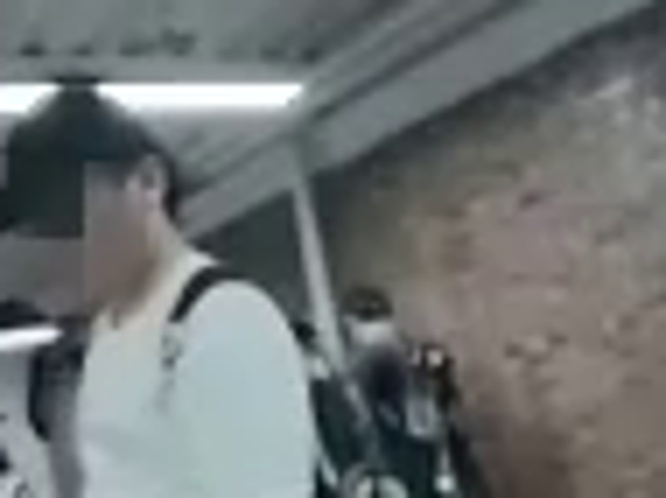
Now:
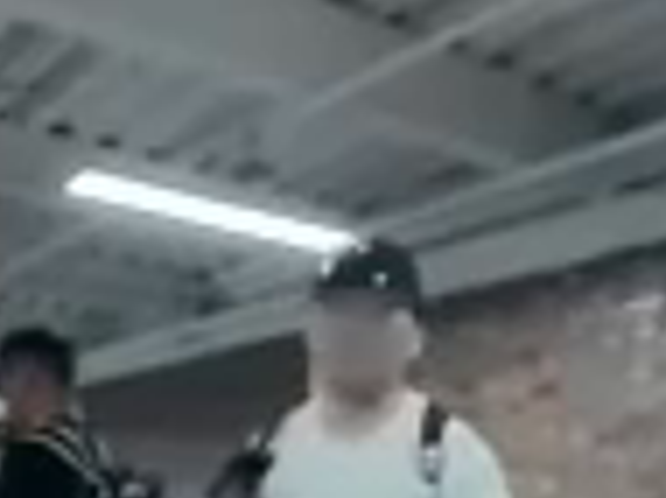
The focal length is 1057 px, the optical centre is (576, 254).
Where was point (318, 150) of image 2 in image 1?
[243, 4]
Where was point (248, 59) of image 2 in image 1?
out of view
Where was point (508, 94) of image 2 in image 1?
out of view
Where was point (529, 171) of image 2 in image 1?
out of view
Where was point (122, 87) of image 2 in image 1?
out of view
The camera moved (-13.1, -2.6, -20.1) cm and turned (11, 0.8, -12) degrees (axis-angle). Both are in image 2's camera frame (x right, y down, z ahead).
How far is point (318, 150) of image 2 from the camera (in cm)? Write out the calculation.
Same point in image 1: (243, 4)
Lens distortion: too large to triangulate
Depth by eye ≈ 435.0 cm
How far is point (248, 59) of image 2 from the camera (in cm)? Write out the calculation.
Same point in image 1: out of view, so can't triangulate
Depth by eye ≈ 301.9 cm
